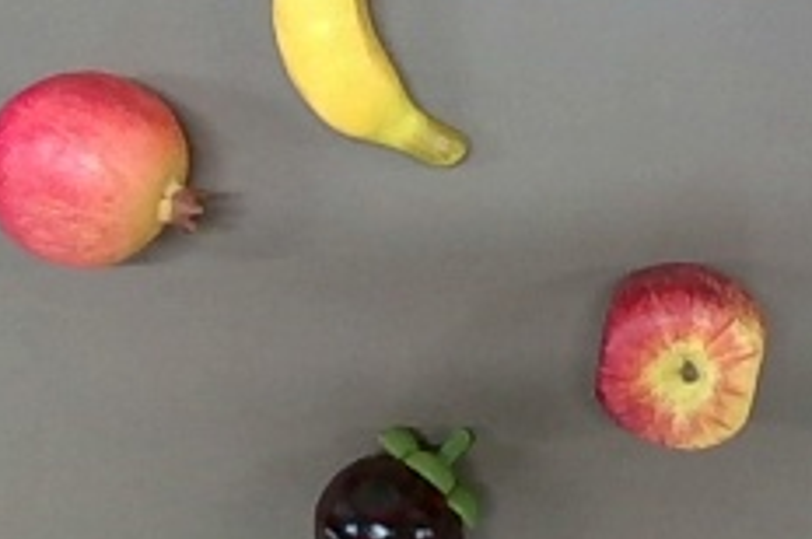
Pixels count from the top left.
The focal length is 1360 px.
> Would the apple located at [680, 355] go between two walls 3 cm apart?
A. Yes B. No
B
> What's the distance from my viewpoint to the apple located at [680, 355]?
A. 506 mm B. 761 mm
A
